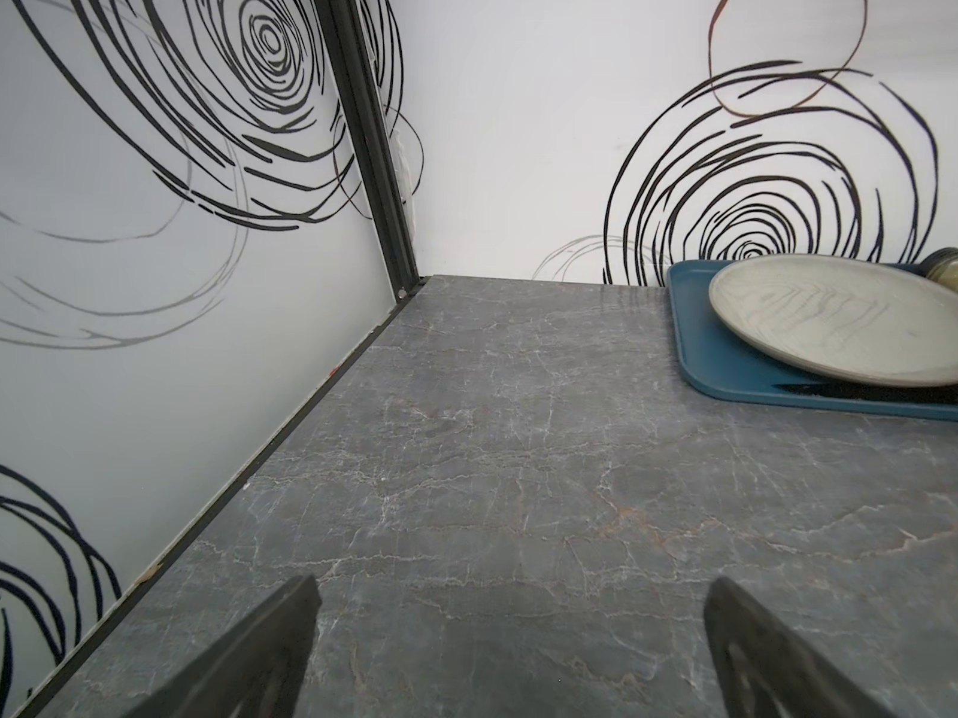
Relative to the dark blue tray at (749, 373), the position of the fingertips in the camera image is lower.
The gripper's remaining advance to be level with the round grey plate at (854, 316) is 26.8 cm.
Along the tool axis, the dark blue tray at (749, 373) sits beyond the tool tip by 21.9 cm.
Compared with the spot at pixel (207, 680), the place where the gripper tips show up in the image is higher.
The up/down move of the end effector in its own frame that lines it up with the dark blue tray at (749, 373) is 6.3 cm down.
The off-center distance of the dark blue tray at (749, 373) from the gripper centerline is 19.0 cm to the right.
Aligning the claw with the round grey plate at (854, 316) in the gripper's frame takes 30.1 cm to the right and 3.6 cm down.
